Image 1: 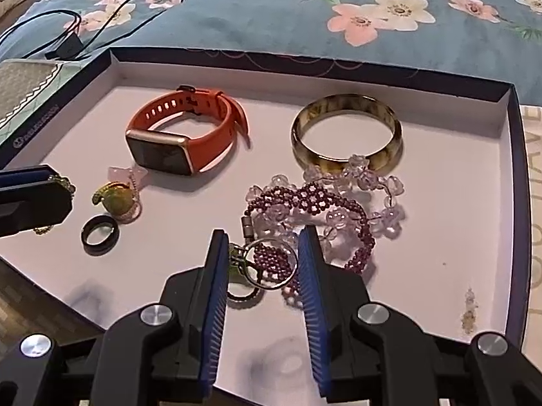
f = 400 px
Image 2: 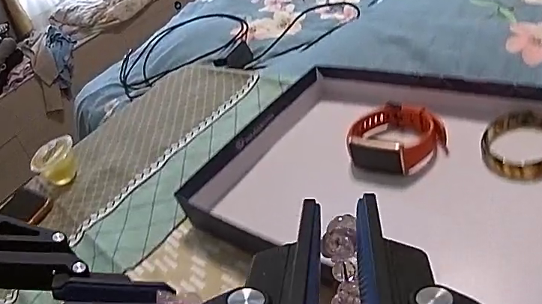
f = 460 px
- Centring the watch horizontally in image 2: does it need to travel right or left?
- left
